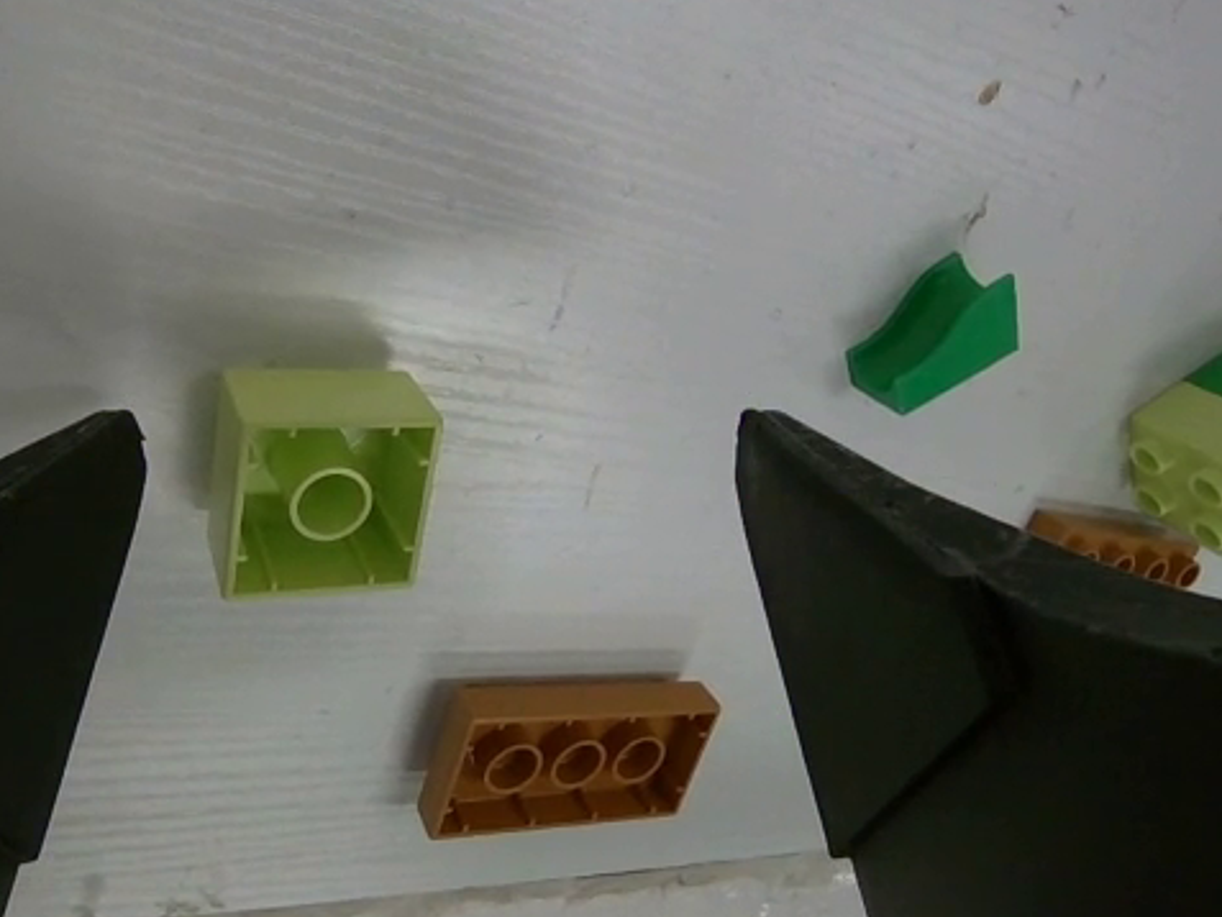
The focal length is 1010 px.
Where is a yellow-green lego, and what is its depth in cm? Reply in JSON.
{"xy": [1207, 457], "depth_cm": 24.5}
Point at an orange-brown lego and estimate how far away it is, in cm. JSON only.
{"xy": [541, 756], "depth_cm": 20.9}
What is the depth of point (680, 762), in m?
0.23
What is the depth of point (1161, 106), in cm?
22.3
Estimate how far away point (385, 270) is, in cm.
16.8
